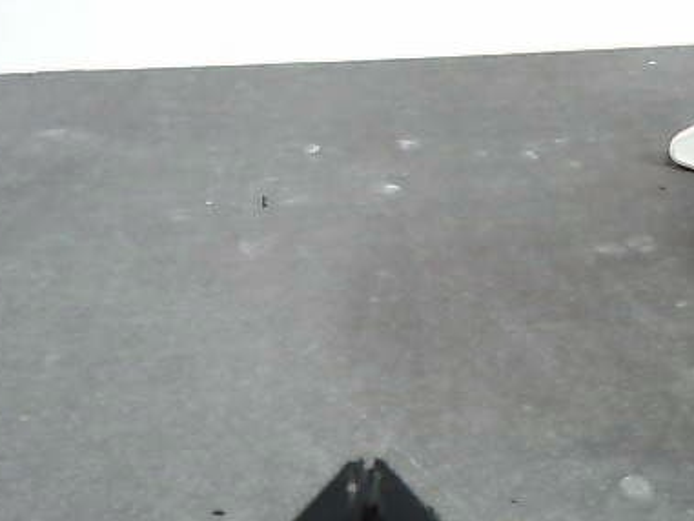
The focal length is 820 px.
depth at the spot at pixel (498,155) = 53 cm
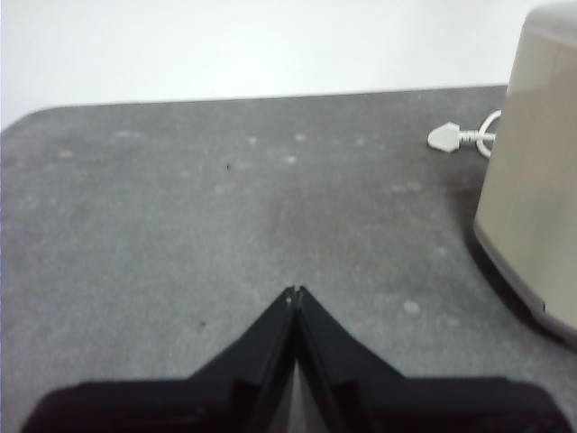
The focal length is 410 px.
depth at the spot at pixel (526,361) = 25 cm
